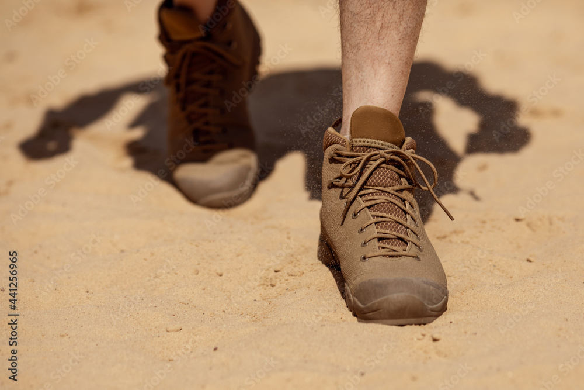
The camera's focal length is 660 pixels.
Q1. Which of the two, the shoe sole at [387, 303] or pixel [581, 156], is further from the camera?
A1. pixel [581, 156]

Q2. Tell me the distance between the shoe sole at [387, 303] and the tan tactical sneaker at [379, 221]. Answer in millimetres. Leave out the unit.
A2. 97

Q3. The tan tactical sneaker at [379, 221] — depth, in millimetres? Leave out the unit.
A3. 710

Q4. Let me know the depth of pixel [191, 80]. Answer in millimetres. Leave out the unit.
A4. 982

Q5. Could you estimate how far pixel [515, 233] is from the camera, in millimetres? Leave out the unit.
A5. 830

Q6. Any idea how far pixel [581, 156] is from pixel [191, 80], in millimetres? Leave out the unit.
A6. 587

